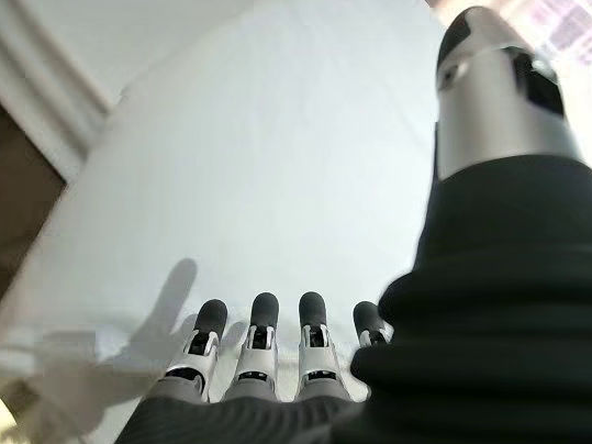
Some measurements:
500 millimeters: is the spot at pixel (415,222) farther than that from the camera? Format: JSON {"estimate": false}
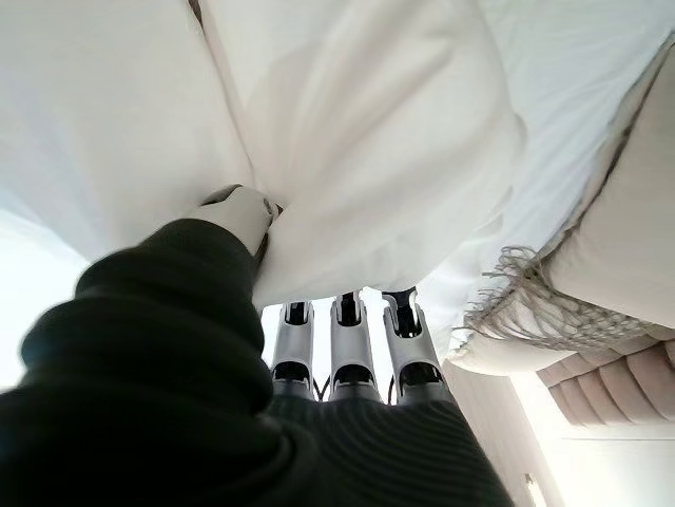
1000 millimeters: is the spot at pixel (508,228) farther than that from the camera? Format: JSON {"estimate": false}
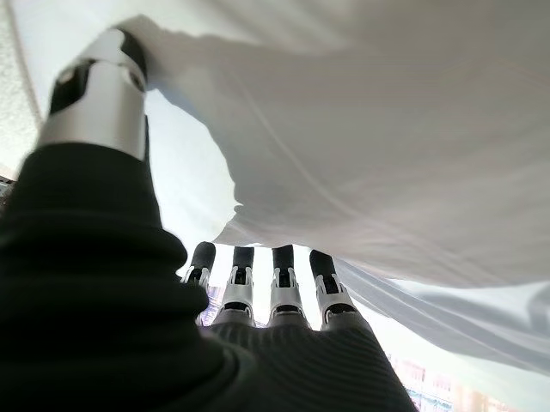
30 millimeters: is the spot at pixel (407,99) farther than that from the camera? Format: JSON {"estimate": true}
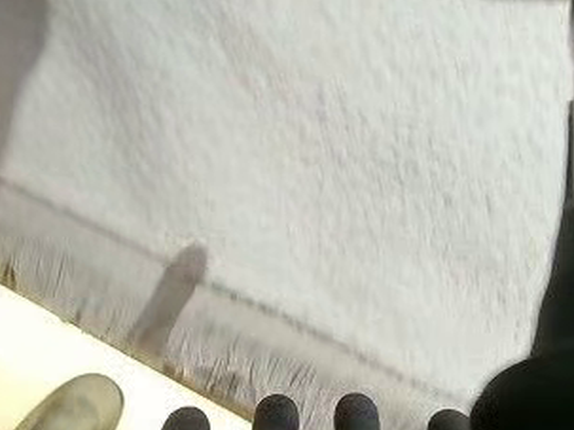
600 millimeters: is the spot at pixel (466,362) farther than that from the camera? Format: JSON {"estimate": false}
